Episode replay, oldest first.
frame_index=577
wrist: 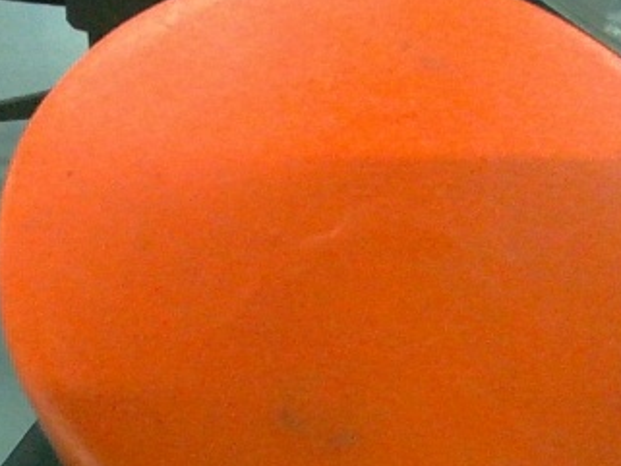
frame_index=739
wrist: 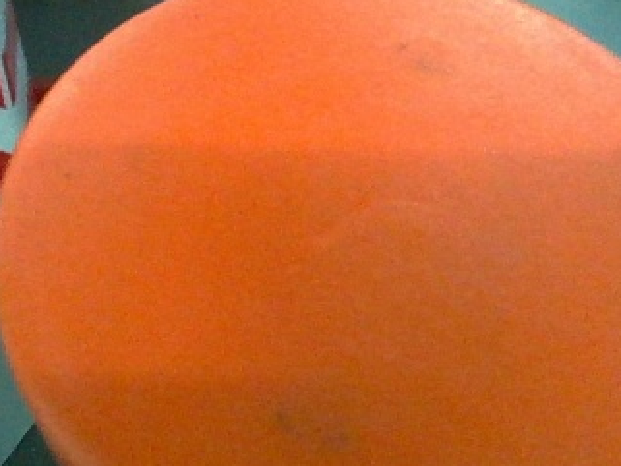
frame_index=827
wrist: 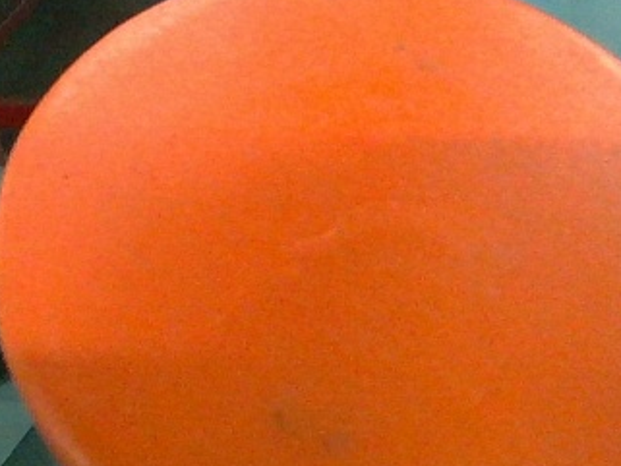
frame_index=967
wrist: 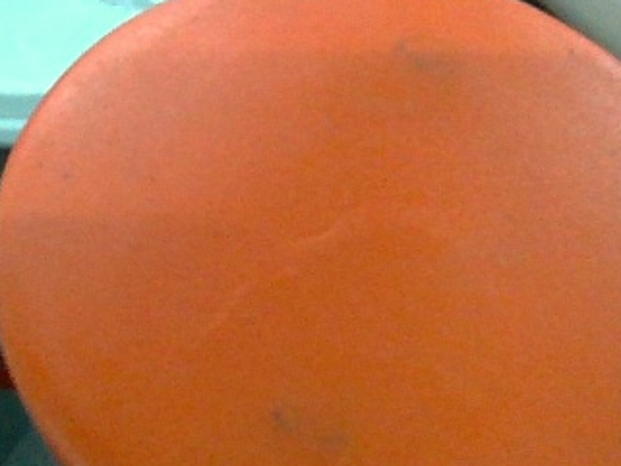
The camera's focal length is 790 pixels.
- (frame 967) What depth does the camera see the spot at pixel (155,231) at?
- 61 mm
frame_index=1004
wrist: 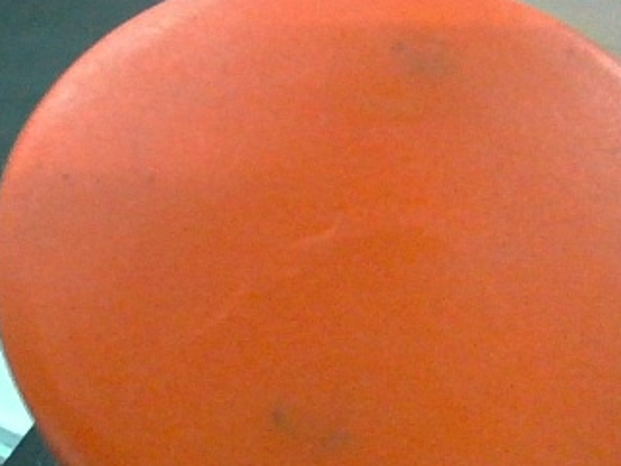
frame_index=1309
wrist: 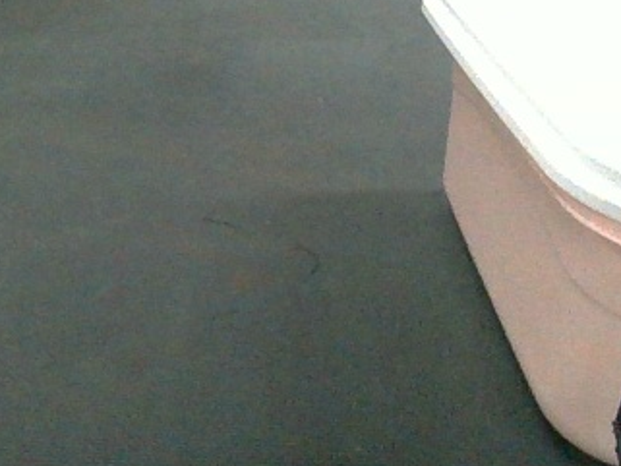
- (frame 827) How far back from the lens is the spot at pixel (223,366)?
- 69 mm
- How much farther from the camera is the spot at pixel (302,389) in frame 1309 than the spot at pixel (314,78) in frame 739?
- 334 mm
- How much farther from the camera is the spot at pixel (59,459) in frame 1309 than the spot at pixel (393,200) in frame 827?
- 286 mm
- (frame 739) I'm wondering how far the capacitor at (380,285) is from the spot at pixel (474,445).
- 15 mm
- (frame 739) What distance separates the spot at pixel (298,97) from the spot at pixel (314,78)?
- 3 mm
